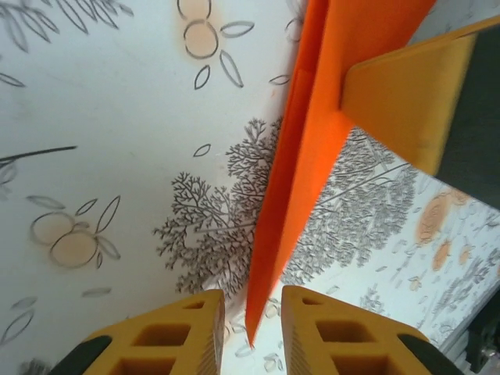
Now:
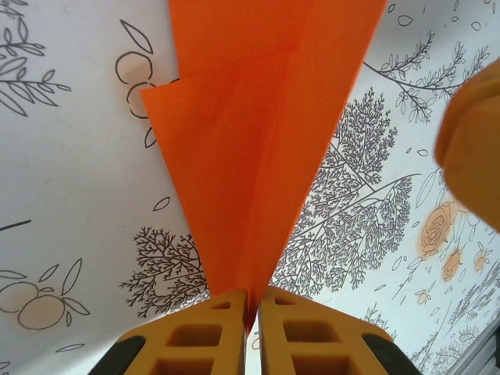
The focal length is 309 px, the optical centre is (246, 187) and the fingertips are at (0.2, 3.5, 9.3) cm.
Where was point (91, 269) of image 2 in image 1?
[127, 208]
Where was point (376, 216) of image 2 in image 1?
[386, 196]
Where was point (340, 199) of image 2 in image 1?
[358, 173]
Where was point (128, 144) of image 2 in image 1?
[179, 82]
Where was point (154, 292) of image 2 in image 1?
[183, 243]
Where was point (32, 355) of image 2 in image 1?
[59, 295]
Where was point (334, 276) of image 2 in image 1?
[345, 251]
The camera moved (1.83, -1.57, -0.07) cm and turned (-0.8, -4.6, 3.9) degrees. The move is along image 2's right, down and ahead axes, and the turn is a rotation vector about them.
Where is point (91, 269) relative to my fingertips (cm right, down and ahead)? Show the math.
In image 1: (127, 208)
Lens distortion: small
Corrected for the turn = (127, 208) rotated by (0.8, 4.6, -3.9) degrees = (156, 210)
Parallax in x = 156 - 91 = 65 px
Pixels from centre = 156 - 246 = -90 px
Depth = (focal length * move right - pixels from centre * move ahead) / parallax = (309 * 1.83 - (-90) * (-0.07)) / 65 = (565.47 - 6.3) / 65 = 559.17 / 65 = 8.6 cm
Right of the camera = (x - centre x) * depth / focal length = (91 - 246) * 8.6 / 309 = -4.3 cm
Down from the camera = (y - centre y) * depth / focal length = (269 - 187) * 8.6 / 309 = 2.3 cm
Offset = (right, down, depth) - fingertips = (-4.3, 2.3, 8.6) - (0.2, 3.5, 9.3) = (-4.5, -1.2, -0.7) cm
If I closed now, would that point be between the fingertips? maybe
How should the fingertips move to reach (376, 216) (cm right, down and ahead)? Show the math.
In image 1: (386, 196)
Lens distortion: small
Corrected for the turn = (386, 196) rotated by (0.8, 4.6, -3.9) degrees = (417, 181)
Parallax in x = 417 - 376 = 41 px
Pixels from centre = 417 - 246 = 171 px
Depth = (focal length * move right - pixels from centre * move ahead) / parallax = (309 * 1.83 - 171 * (-0.07)) / 41 = (565.47 - (-11.97)) / 41 = 577.44 / 41 = 14.1 cm
Right of the camera = (x - centre x) * depth / focal length = (376 - 246) * 14.1 / 309 = 5.9 cm
Down from the camera = (y - centre y) * depth / focal length = (216 - 187) * 14.1 / 309 = 1.3 cm
Offset = (right, down, depth) - fingertips = (5.9, 1.3, 14.1) - (0.2, 3.5, 9.3) = (5.7, -2.2, 4.8) cm
If I closed now, would that point be between the fingertips? no
